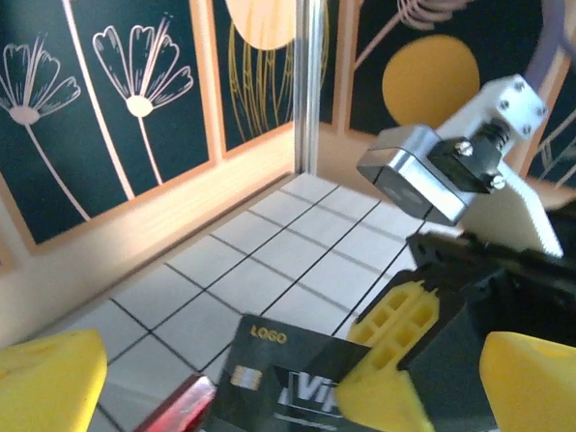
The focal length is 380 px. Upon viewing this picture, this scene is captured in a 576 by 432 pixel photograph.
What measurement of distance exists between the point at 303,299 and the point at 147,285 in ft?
0.80

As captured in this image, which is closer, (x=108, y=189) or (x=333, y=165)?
(x=108, y=189)

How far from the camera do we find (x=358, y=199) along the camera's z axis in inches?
31.39

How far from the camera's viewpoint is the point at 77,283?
1.849ft

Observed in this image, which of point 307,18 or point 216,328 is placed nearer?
point 216,328

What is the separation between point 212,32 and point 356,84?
12.33 inches

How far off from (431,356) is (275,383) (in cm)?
6.5

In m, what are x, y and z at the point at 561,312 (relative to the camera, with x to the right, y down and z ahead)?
(0.105, 0.037, 0.145)

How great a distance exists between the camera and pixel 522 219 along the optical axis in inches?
6.11

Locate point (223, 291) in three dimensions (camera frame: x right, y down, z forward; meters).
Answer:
(-0.099, 0.116, 0.588)

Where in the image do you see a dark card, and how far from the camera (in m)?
(269, 382), 0.162 m

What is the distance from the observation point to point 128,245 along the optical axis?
61.5cm

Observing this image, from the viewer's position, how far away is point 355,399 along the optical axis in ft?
0.53

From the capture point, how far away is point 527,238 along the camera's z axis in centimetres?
15.9

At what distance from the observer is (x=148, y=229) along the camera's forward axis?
2.086 ft

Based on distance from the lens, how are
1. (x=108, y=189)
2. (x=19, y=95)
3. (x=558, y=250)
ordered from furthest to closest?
1. (x=108, y=189)
2. (x=19, y=95)
3. (x=558, y=250)

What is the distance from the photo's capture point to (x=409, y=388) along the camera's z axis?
14.7 centimetres

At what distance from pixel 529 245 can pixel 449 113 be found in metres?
0.60
